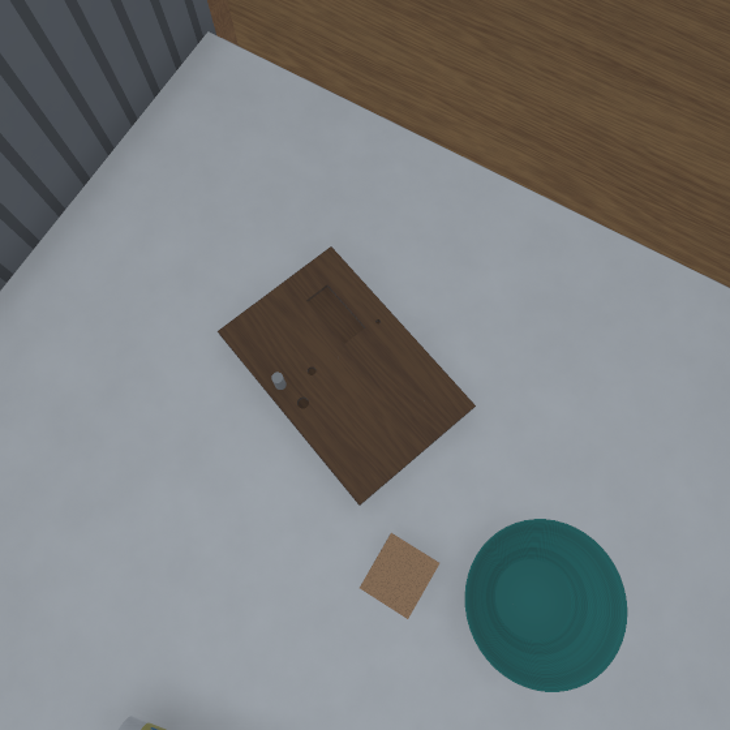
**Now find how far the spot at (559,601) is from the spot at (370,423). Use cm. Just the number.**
22.9

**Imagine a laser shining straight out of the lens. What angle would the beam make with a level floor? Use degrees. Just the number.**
74

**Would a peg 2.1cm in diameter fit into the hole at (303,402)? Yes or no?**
No.

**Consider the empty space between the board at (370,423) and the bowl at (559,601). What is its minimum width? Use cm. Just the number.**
10.0

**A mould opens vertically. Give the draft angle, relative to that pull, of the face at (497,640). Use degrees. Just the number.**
39

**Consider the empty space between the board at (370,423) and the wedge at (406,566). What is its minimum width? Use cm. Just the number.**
3.7

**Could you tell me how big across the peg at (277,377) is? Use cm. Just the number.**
1.0

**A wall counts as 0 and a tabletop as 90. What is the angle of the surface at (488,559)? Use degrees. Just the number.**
38

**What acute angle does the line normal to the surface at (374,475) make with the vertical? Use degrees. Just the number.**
0

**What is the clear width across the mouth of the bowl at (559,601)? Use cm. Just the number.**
13.1

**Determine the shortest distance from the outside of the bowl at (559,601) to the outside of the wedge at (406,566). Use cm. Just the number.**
3.9

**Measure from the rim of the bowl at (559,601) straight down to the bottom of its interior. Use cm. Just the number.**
4.0

